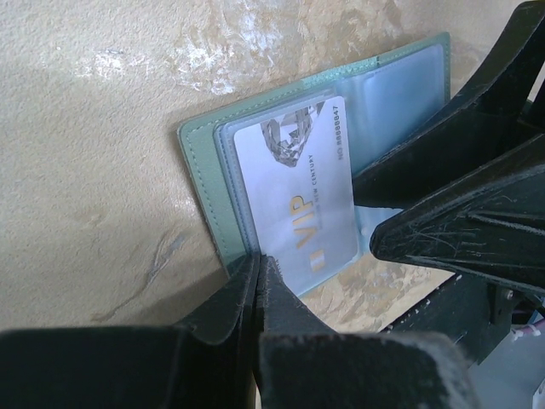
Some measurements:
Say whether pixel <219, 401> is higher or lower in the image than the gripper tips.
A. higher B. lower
B.
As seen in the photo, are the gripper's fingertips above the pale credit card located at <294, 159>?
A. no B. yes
A.
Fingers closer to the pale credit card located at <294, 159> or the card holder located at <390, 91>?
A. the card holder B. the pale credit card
B.
